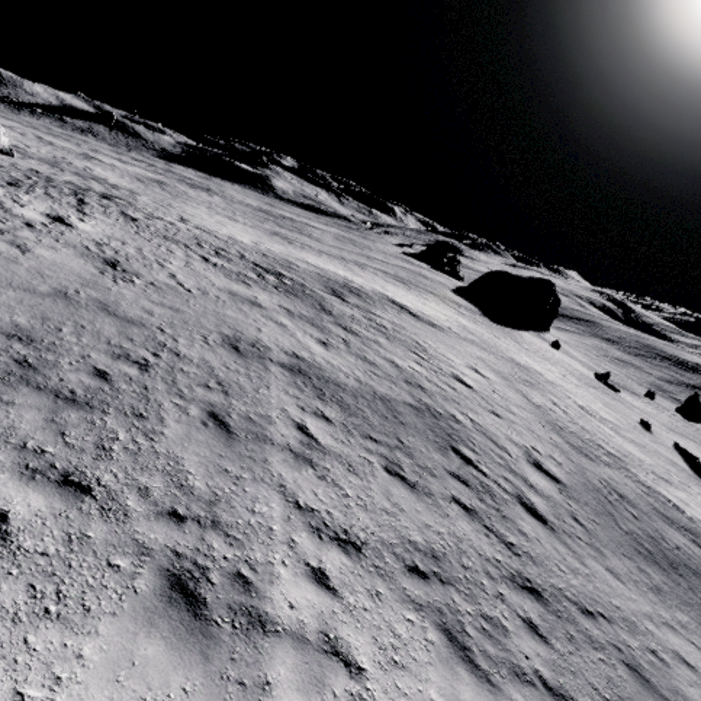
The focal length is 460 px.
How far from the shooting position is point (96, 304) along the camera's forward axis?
12.1 meters

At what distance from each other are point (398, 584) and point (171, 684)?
12.5 ft

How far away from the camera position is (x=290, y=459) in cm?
894

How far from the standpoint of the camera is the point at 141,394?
904cm

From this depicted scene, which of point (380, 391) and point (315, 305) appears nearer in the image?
point (380, 391)

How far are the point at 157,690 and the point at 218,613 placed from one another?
1077 mm

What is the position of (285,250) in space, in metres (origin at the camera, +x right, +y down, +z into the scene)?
(-4.86, -7.41, 36.08)

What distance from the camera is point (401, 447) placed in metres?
11.6

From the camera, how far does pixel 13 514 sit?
556cm

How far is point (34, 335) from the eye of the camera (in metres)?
9.55

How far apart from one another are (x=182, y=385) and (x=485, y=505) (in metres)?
7.51

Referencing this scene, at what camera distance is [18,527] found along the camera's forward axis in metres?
5.42

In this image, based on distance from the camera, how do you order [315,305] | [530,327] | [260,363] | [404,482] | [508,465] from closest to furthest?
[404,482]
[260,363]
[508,465]
[315,305]
[530,327]

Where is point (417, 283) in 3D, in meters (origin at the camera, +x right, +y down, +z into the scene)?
(7.26, -6.96, 50.48)

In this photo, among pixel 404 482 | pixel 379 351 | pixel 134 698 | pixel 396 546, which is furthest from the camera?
pixel 379 351

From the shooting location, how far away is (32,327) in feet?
32.3

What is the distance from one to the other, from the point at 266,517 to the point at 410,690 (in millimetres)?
3131

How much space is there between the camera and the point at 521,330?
2171 inches

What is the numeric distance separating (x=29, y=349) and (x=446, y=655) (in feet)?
29.9

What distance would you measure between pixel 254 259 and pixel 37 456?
2058cm

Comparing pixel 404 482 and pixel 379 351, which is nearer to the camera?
pixel 404 482

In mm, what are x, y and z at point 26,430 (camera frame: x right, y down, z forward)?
(-4808, 1215, 6976)

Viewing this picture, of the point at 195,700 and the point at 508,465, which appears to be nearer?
the point at 195,700
